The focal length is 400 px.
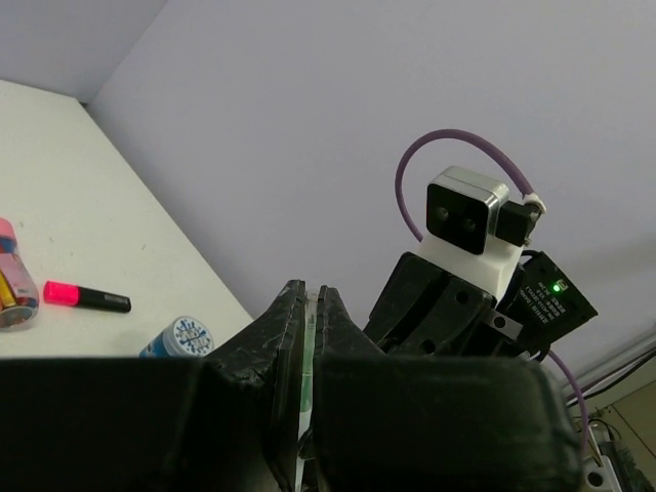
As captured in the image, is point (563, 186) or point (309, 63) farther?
point (309, 63)

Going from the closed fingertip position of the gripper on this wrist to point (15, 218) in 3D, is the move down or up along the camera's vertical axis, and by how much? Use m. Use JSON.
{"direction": "up", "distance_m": 0.055}

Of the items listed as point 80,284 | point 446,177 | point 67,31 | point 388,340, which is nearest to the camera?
point 388,340

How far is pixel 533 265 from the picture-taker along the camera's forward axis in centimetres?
27.6

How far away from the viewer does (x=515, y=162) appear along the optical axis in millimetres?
651

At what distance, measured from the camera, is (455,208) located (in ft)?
0.754

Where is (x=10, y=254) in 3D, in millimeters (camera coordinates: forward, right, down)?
(416, -332, 5)

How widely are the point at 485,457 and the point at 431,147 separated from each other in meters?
0.697

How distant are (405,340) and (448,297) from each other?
33 millimetres

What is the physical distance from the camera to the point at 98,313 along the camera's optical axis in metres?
0.503

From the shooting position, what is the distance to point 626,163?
610 millimetres

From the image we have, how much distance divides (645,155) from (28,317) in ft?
2.746

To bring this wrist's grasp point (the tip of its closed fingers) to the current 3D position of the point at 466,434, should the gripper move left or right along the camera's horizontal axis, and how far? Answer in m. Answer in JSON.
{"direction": "right", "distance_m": 0.017}

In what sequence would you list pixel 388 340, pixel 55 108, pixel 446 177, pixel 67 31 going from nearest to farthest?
1. pixel 388 340
2. pixel 446 177
3. pixel 67 31
4. pixel 55 108

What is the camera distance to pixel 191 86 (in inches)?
30.37

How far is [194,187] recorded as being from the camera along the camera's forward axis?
0.799m

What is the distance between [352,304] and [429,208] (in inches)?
20.79

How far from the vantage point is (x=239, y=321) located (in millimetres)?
724

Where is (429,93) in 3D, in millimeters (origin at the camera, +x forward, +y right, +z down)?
(668, 170, -260)

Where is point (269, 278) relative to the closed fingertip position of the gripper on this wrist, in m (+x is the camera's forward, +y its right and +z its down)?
(0.638, -0.109, 0.039)

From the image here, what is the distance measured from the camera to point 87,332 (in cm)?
47.3

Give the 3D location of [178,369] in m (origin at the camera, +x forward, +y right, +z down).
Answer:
(0.034, -0.013, 0.010)

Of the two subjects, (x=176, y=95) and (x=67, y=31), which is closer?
(x=67, y=31)

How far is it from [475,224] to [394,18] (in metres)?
0.575

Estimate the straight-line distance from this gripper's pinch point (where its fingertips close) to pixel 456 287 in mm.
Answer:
103

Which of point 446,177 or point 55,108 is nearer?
point 446,177

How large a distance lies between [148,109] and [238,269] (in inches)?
14.51
